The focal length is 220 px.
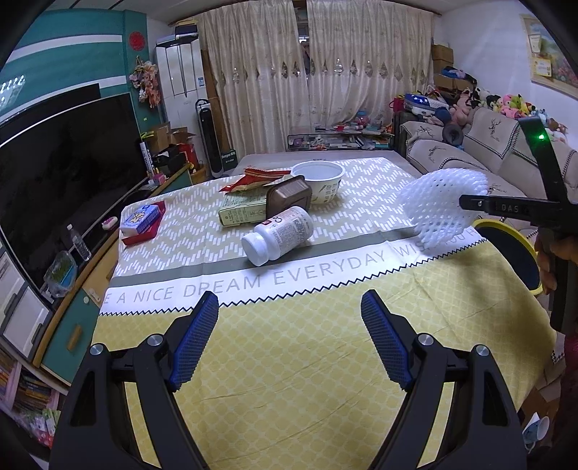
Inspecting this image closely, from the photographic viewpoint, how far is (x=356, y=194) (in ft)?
1.25

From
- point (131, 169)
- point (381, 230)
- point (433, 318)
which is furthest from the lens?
point (131, 169)

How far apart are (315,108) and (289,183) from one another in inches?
105.58

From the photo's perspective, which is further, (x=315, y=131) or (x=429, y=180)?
(x=315, y=131)

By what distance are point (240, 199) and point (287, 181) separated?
0.09 metres

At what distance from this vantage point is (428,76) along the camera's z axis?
180.6cm

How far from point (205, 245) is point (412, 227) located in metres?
0.31

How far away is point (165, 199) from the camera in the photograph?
1.337ft

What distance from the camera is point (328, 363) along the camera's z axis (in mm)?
165

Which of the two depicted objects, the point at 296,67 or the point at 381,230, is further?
the point at 296,67

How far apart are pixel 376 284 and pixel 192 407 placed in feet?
0.72

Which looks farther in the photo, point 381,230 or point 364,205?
point 364,205

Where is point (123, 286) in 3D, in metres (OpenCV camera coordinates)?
(-0.233, 0.068, 0.249)

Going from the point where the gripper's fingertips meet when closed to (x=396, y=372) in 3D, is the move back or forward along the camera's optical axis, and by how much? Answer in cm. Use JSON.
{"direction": "back", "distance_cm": 6.6}

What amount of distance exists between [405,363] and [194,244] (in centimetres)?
30.8

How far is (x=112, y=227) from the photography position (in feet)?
3.54

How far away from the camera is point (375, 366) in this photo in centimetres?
15.5

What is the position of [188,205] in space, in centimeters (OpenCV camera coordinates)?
(-19.1, -6.4, 39.8)

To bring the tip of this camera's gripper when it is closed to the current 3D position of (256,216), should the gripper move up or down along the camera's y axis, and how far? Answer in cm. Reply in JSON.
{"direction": "up", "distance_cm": 6.8}

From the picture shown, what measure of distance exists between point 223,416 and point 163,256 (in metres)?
0.24

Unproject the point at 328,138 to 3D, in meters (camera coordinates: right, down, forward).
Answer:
(0.475, -1.155, 2.355)

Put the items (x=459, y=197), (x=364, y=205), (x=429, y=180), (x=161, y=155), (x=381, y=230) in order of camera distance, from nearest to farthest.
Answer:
(x=459, y=197), (x=429, y=180), (x=381, y=230), (x=364, y=205), (x=161, y=155)

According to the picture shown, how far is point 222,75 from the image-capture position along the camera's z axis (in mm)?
2123

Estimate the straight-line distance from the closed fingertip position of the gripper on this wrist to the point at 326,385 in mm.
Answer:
91

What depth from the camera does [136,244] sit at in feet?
1.06

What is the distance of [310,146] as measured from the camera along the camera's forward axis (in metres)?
2.36

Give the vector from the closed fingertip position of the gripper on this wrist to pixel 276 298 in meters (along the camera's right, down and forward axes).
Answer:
(-0.010, 0.028, 0.095)
